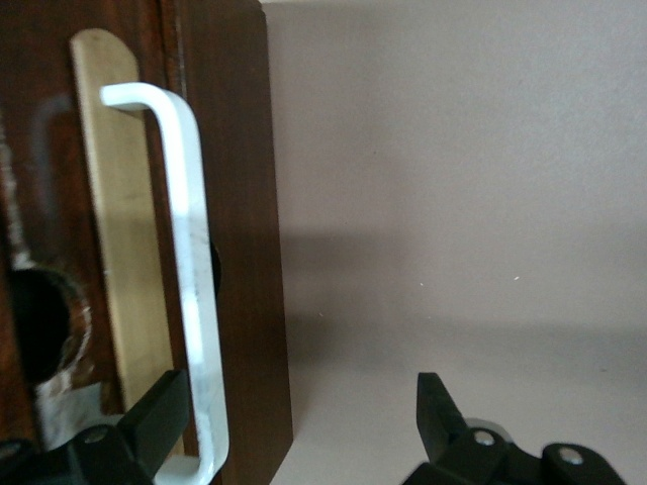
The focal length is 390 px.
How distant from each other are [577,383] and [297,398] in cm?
20.6

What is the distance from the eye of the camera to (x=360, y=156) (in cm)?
28.0

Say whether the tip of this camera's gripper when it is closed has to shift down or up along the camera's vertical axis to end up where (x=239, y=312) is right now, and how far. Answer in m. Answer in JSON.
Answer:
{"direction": "up", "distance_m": 0.023}

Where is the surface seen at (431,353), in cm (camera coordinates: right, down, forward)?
(7.7, 7.8, 28.7)

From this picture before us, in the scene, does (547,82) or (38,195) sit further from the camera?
(547,82)

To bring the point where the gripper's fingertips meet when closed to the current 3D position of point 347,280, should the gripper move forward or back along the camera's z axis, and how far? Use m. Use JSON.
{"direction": "forward", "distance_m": 0.133}

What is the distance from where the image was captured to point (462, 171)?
261 mm

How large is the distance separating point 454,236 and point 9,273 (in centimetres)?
23.9

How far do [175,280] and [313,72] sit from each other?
18.1cm

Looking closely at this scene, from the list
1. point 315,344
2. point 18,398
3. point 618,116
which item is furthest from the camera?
point 315,344

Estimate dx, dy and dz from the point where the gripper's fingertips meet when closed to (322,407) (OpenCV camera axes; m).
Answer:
(0.007, 0.070, 0.156)

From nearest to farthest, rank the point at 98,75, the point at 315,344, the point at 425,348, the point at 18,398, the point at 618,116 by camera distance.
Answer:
the point at 18,398, the point at 98,75, the point at 618,116, the point at 425,348, the point at 315,344

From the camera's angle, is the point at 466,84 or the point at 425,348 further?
the point at 425,348

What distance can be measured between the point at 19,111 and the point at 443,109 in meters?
0.23

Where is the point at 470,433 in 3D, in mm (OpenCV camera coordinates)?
(40, 52, 107)

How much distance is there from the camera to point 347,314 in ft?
0.99

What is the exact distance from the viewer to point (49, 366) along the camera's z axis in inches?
5.06

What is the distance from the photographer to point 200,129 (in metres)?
0.20

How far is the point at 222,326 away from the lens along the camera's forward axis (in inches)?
8.42

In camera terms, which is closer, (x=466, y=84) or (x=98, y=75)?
(x=98, y=75)

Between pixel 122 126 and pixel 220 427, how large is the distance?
0.13 m

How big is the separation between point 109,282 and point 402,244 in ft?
0.63

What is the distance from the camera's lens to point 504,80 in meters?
0.24

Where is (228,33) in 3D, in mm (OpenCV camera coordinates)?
(-58, -126, 230)

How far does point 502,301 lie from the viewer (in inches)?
10.49

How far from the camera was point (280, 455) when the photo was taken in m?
0.30

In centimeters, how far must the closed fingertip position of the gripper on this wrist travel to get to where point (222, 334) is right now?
6.9
